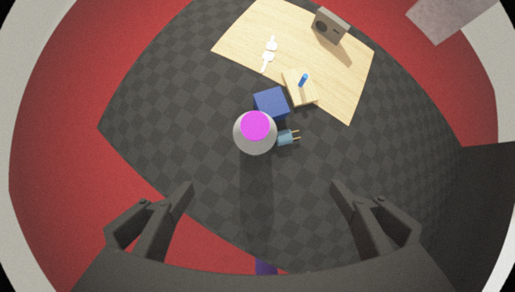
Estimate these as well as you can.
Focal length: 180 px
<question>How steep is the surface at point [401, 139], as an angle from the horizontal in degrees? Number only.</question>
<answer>0</answer>
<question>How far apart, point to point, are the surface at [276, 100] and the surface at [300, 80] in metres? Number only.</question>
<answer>0.068</answer>
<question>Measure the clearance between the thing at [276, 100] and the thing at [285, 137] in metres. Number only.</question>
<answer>0.020</answer>
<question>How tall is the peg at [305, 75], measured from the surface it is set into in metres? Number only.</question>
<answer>0.041</answer>
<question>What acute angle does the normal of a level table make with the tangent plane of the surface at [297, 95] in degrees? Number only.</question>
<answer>90</answer>
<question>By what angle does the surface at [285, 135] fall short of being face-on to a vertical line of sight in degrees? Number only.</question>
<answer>1</answer>
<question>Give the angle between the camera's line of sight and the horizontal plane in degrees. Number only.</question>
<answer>85</answer>
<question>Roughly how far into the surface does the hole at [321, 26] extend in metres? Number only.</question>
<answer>0.015</answer>
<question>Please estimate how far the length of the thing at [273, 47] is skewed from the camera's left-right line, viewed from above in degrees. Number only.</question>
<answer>81</answer>
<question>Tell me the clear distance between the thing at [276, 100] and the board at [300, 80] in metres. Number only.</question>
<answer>0.023</answer>
